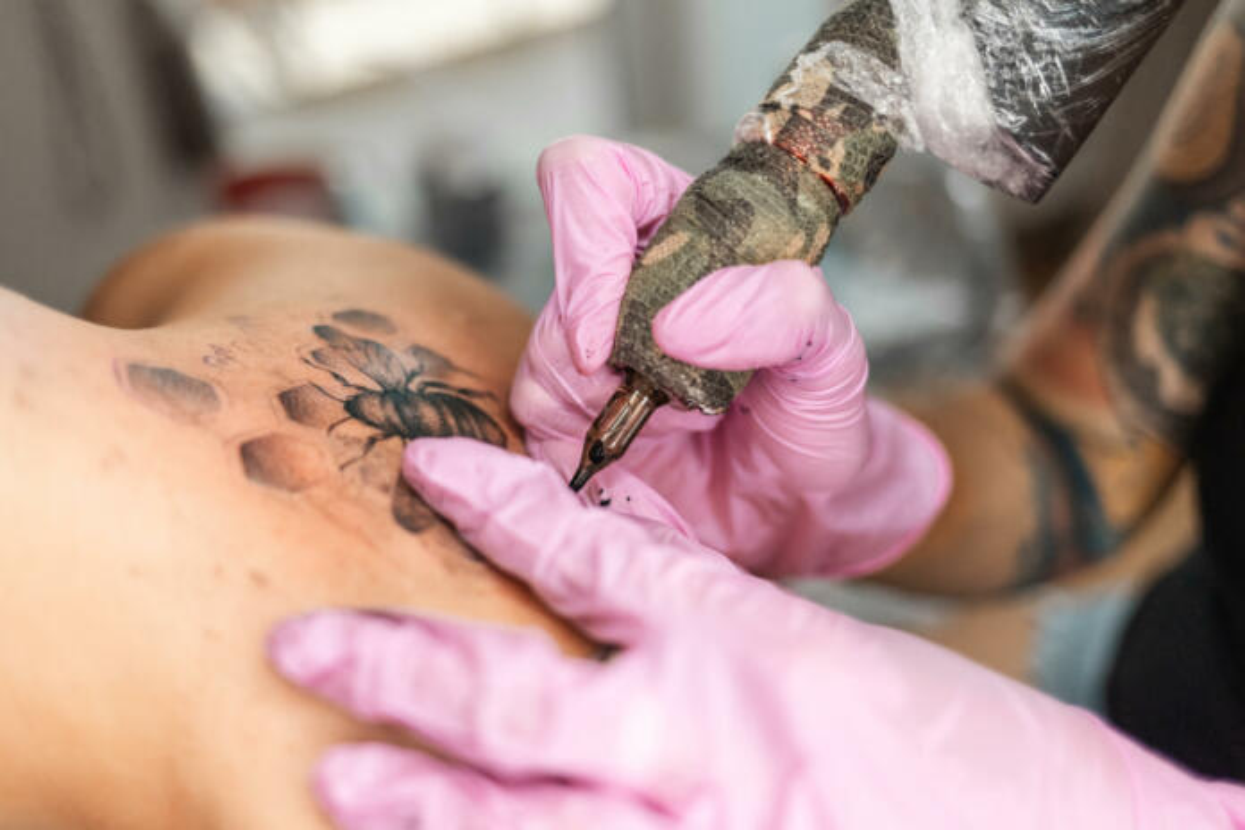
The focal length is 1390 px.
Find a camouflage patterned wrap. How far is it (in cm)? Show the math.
Pixel: (716, 240)
Edge pixels: (641, 372), (791, 158)
Size in the image = sqrt((791 - 641)^2 + (372 - 158)^2) = 261 px
True size ≈ 6.1 cm
Distance = focal length * true size / size in the image = 1390 * 6.1 / 261 = 32.5 cm
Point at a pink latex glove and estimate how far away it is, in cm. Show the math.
Pixel: (775, 428)
Edge pixels: (539, 177), (897, 553)
Size in the image = sqrt((897 - 539)^2 + (553 - 177)^2) = 519 px
True size ≈ 13.2 cm
Distance = focal length * true size / size in the image = 1390 * 13.2 / 519 = 35.4 cm
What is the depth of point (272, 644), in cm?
28.4
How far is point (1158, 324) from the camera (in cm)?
45.4
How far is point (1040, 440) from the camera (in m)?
0.499
